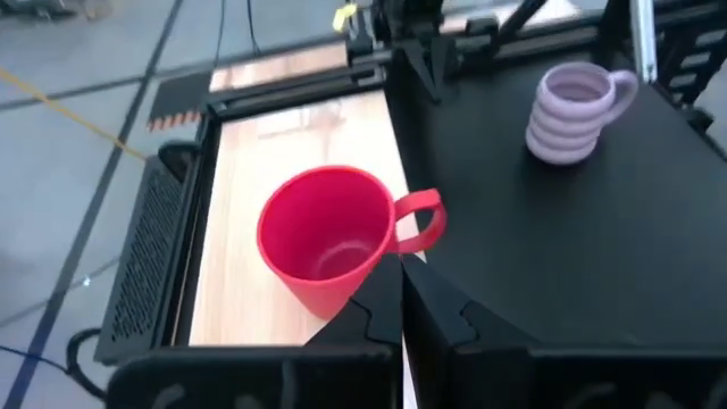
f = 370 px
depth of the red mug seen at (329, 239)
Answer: about 289mm
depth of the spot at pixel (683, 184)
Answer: about 450mm
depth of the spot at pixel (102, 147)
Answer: about 2065mm
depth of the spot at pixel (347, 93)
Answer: about 433mm
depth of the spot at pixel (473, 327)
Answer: about 63mm
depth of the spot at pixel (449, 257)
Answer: about 450mm
